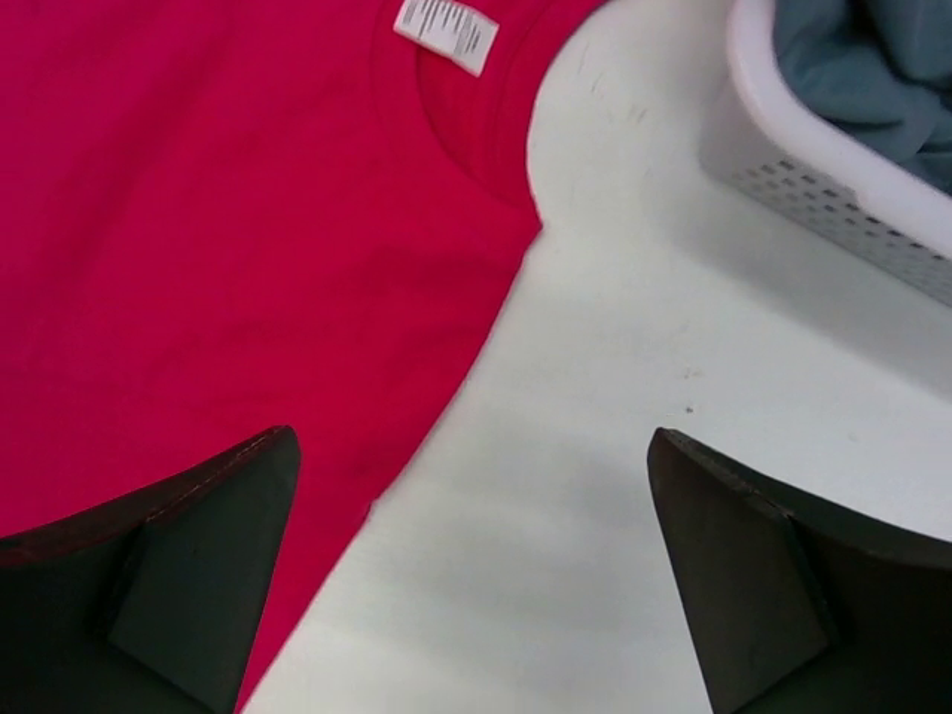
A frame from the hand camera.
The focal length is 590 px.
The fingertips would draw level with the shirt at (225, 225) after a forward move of 0.120 metres.
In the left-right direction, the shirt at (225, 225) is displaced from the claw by 0.105 metres left.
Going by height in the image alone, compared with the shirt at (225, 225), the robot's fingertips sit lower.
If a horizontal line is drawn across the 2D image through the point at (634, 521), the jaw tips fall above it.
